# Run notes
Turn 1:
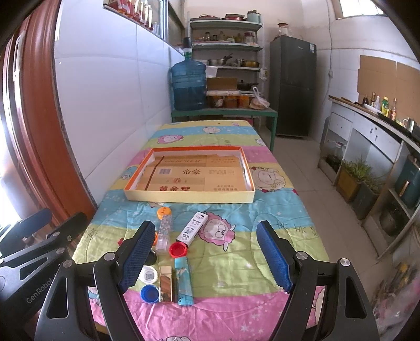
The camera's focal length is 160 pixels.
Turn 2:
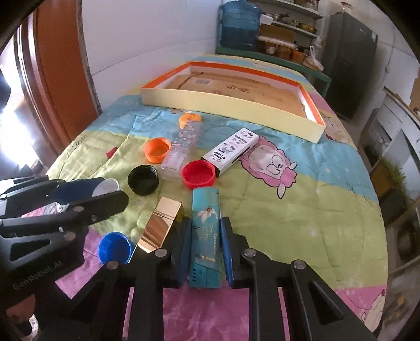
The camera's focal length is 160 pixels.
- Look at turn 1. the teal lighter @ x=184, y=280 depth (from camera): 0.20 m
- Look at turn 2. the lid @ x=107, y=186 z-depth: 0.12 m
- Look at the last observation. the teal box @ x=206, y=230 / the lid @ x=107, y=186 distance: 0.09 m
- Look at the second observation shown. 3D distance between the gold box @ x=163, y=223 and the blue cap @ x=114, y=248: 0.05 m
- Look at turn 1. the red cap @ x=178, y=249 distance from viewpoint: 0.26 m
